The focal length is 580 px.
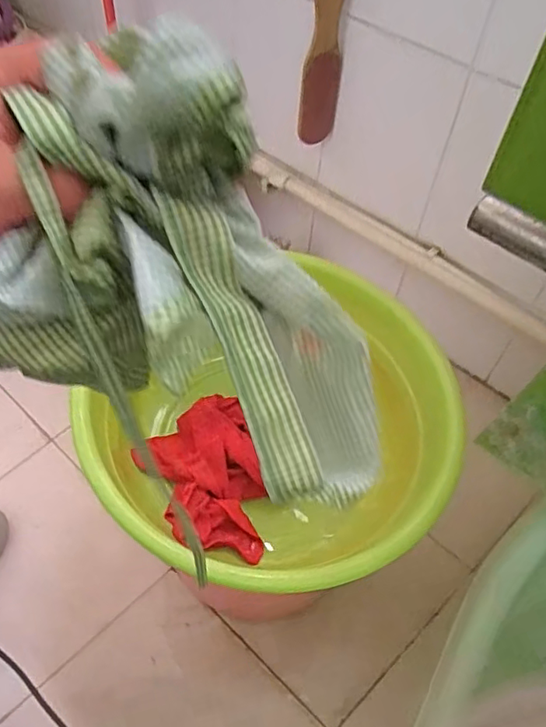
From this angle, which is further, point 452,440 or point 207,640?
point 207,640

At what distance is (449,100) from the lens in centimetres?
85.4

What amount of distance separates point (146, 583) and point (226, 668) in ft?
0.526

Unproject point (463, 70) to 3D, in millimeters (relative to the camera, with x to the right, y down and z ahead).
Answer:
(230, -357, 823)

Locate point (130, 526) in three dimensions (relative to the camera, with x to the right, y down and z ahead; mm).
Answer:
(-119, 136, 453)

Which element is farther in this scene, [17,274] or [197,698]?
[197,698]

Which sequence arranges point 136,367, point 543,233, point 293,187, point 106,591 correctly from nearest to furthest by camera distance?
point 136,367 → point 543,233 → point 106,591 → point 293,187

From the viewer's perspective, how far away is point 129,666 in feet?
2.323

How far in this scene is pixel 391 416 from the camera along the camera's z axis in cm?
74.7

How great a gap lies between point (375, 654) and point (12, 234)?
2.323 ft

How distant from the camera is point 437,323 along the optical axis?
102.4 cm

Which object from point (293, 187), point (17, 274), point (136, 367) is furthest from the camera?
point (293, 187)

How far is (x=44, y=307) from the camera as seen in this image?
217mm

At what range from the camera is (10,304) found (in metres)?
0.212

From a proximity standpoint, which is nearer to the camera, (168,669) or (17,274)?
(17,274)

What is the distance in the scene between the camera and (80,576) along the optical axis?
2.565 feet

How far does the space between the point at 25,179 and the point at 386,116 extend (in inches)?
31.76

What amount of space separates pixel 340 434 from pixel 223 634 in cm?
58.4

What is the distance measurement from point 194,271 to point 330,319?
0.190 feet

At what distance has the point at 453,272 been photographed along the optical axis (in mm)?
970

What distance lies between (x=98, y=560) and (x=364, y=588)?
383mm

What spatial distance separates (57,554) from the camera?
806 mm

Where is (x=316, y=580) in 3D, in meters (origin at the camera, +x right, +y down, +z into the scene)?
(0.033, 0.177, 0.451)
